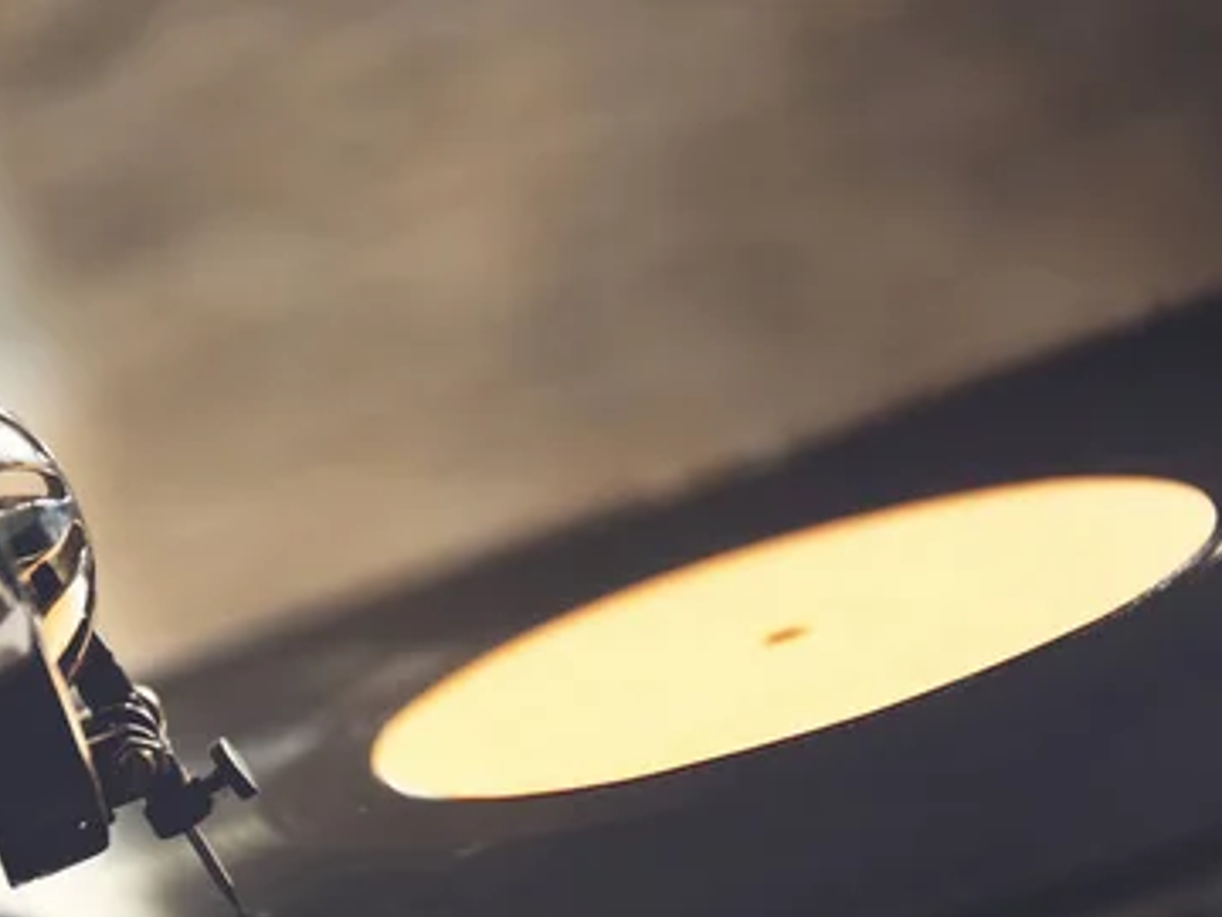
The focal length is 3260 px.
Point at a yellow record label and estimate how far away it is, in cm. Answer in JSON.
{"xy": [789, 633], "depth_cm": 28.5}
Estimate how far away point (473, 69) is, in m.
0.388
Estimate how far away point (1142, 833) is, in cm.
19.4
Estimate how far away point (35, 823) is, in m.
0.221
